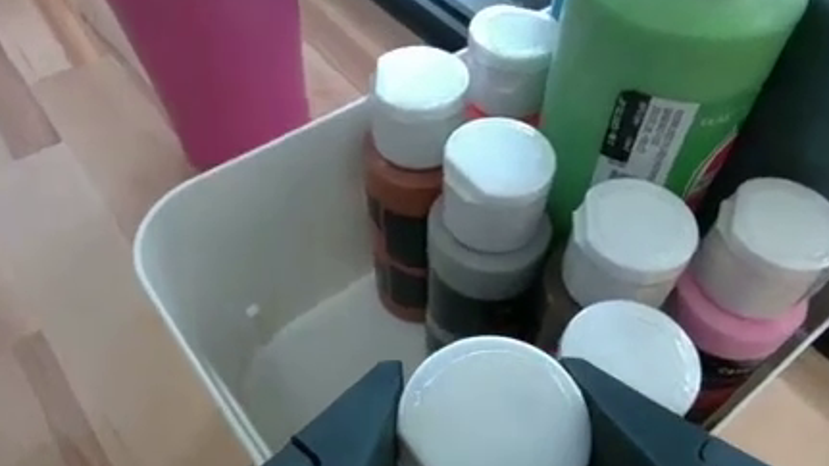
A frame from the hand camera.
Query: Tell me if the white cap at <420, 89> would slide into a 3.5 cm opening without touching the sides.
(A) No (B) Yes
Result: B
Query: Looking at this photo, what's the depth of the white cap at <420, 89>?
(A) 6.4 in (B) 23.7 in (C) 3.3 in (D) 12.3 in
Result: A
